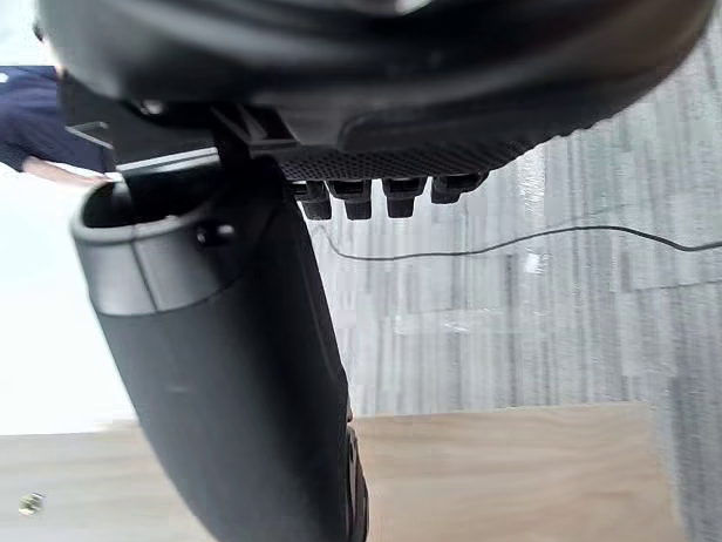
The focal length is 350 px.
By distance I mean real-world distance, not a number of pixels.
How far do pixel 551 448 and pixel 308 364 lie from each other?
35.6 centimetres

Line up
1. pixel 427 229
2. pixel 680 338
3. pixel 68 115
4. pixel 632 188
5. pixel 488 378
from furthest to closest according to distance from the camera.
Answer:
pixel 427 229 > pixel 488 378 > pixel 632 188 > pixel 680 338 > pixel 68 115

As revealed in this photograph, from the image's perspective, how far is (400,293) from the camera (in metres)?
1.125

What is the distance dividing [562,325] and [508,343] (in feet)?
0.414

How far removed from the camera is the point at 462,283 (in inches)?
36.27

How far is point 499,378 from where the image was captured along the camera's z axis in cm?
79.3

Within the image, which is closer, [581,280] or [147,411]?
[147,411]

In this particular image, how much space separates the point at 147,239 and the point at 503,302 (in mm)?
851

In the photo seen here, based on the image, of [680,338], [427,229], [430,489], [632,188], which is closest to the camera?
[430,489]

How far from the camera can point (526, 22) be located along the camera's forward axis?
4.0cm

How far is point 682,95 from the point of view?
59.9 cm

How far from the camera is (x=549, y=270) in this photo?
741mm

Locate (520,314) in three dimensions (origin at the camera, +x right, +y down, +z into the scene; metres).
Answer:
(0.352, 0.097, 0.776)

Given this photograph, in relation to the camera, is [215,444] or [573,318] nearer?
[215,444]

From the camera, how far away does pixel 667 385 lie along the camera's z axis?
0.547 m

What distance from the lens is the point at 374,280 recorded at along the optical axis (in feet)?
4.132

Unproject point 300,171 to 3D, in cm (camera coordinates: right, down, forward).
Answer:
(-1.2, -2.0, 7.0)

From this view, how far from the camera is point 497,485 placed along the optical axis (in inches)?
10.96

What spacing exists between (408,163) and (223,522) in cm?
8.1

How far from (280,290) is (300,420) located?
25mm

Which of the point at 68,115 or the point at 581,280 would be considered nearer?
the point at 68,115

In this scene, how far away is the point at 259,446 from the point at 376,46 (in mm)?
64

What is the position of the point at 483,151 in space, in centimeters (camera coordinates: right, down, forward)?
(2.2, -2.1, 6.4)
